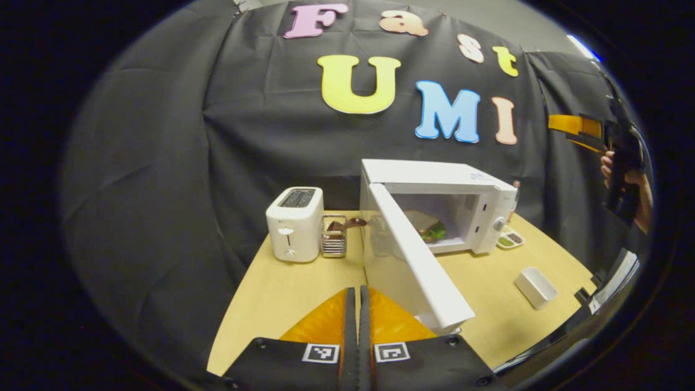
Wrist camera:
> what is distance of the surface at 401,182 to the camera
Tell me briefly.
447 mm, roughly.
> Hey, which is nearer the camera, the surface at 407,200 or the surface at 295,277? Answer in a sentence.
The nearer one is the surface at 295,277.
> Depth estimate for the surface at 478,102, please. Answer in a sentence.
It's about 741 mm away.
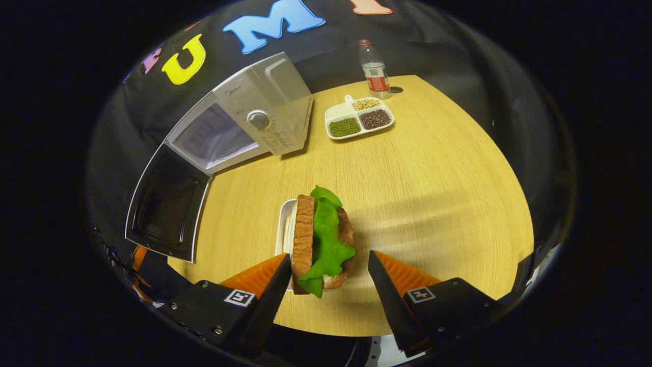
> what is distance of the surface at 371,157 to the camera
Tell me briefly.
304 mm, roughly.
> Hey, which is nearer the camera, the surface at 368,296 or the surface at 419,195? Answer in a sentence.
The nearer one is the surface at 368,296.
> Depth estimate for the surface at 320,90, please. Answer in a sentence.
It's about 566 mm away.
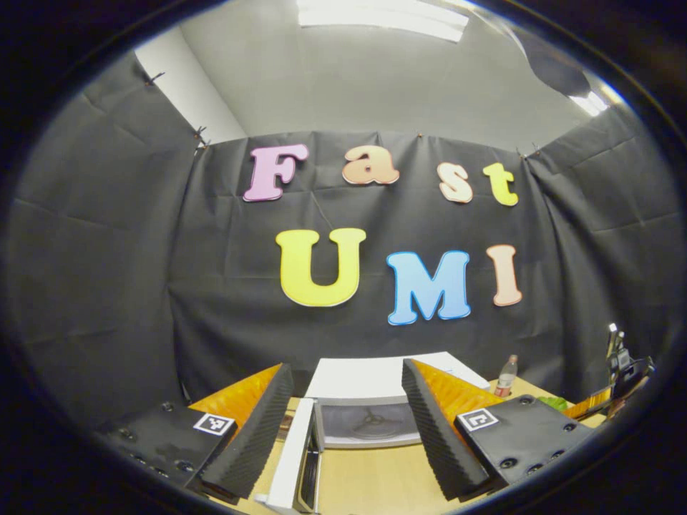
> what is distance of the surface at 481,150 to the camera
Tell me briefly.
1043 mm, roughly.
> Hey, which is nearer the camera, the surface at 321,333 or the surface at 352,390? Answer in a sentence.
The nearer one is the surface at 352,390.
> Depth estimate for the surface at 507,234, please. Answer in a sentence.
It's about 903 mm away.
